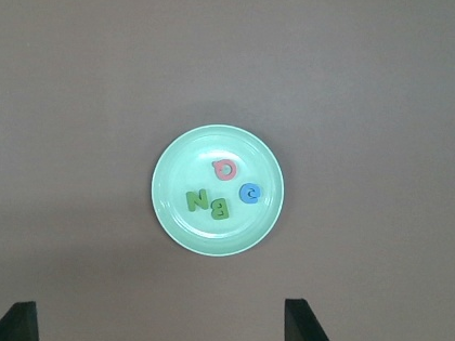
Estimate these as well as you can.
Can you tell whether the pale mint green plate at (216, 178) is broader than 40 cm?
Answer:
nope
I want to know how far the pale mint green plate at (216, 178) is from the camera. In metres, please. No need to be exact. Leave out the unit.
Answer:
0.65
